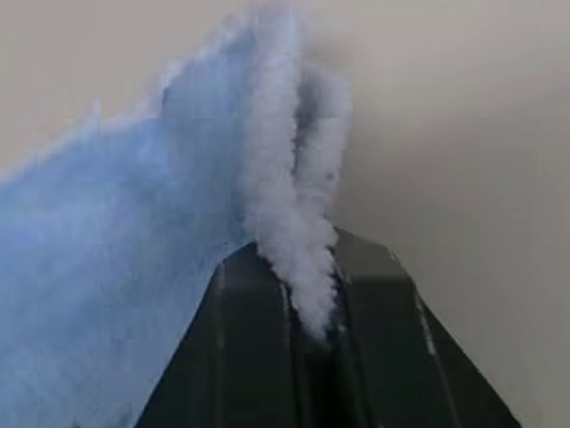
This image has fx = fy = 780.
point [440, 352] z-depth = 0.069 meters
estimated 3D distance, point [255, 99] to point [440, 352] = 0.040 meters
camera depth of point [38, 271] = 0.129 meters
Euclidean distance point [375, 405] to point [251, 338] = 0.012 meters
